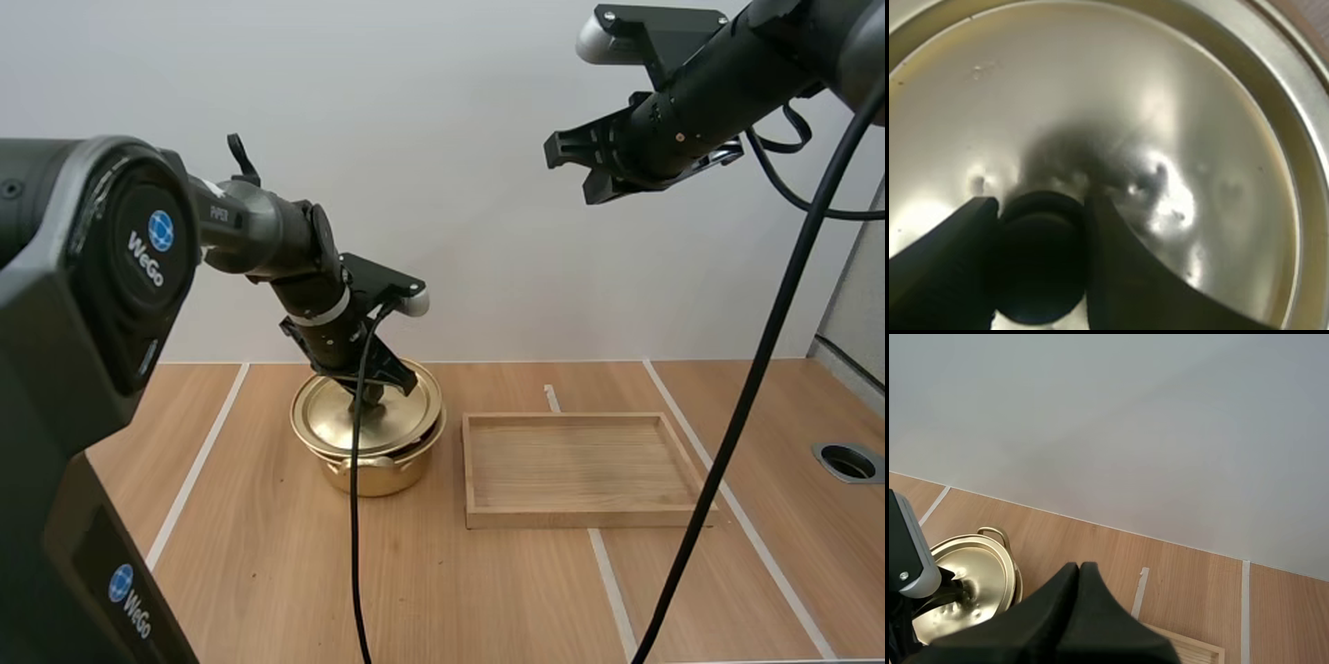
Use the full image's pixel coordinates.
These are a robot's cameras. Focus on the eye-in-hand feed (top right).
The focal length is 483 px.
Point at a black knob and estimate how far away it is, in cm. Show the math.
Location: (1037, 269)
Endpoints: (1035, 191), (1035, 324)
Size in pixels = 324 − 191 = 133 px
Real size ≈ 3.2 cm
Depth = focal length × real size / size in pixels = 483 × 3.2 / 133 = 11.6 cm
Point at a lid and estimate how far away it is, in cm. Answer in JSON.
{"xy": [1183, 132], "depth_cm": 13.8}
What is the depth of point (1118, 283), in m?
0.07
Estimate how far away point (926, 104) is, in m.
0.14
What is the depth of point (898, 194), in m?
0.14
